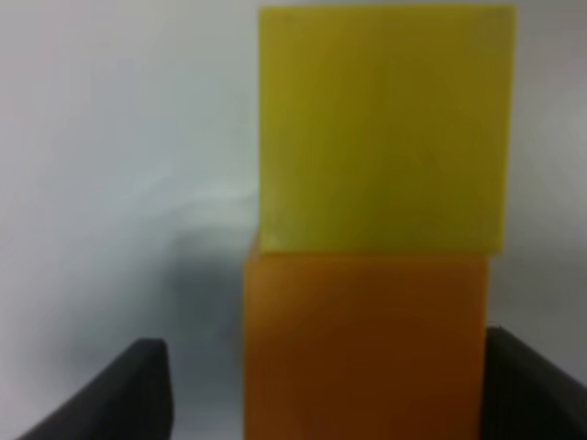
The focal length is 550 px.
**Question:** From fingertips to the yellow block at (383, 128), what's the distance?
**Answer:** The gap is 5.4 cm.

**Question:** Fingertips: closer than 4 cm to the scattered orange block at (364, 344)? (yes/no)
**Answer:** Yes

